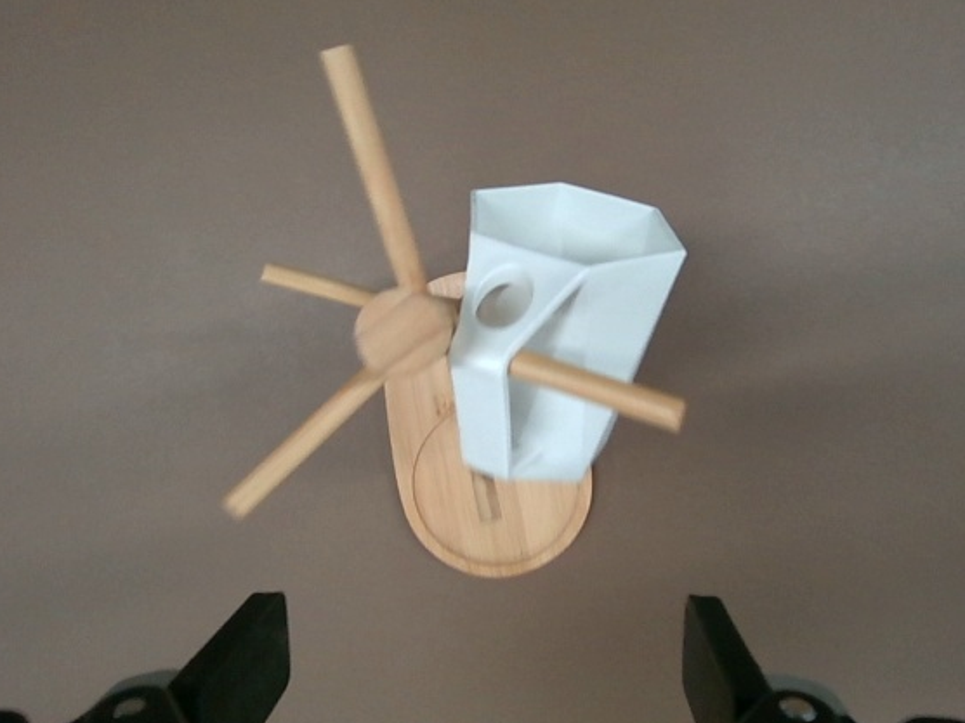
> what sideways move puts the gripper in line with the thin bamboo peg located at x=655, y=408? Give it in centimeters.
right by 4.7
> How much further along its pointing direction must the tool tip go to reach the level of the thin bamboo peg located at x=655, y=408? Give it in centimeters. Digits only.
3.6
